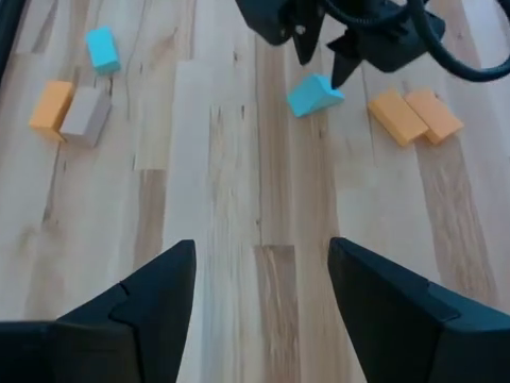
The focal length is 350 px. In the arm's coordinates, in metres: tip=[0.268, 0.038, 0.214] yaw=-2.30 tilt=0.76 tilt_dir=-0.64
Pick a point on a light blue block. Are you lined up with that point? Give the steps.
Light blue block: pixel (315, 95)
Where the gripper would land if it went straight down: (261, 313)
Error right in the image ≈ 0.065 m
Error up in the image ≈ 0.220 m
Image right, in the arm's axes = (cos(yaw), sin(yaw)) = (cos(-2.30), sin(-2.30)) = (-0.666, -0.746)
Image up, in the arm's axes = (-sin(yaw), cos(yaw)) = (0.746, -0.666)
Move = error right · image right + error up · image up = 0.065 · (-0.666, -0.746) + 0.220 · (0.746, -0.666) = (0.121, -0.195) m
Target = tip + move = (0.268, 0.038) + (0.121, -0.195) = (0.389, -0.157) m
Length of the move = √(0.121² + (-0.195)²) = 0.229 m
Lined up (within 0.02 m)? 0.229 ≥ 0.02, so no
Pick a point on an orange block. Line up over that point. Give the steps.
Orange block: pixel (390, 110)
Where the gripper would land if it went straight down: (261, 313)
Error right in the image ≈ 0.143 m
Error up in the image ≈ 0.202 m
Image right, in the arm's axes = (cos(yaw), sin(yaw)) = (cos(-2.30), sin(-2.30)) = (-0.666, -0.746)
Image up, in the arm's axes = (-sin(yaw), cos(yaw)) = (0.746, -0.666)
Move = error right · image right + error up · image up = 0.143 · (-0.666, -0.746) + 0.202 · (0.746, -0.666) = (0.055, -0.241) m
Target = tip + move = (0.268, 0.038) + (0.055, -0.241) = (0.323, -0.203) m
Length of the move = √(0.055² + (-0.241)²) = 0.247 m
Lined up to begin with (within 0.02 m)? 0.247 ≥ 0.02, so no
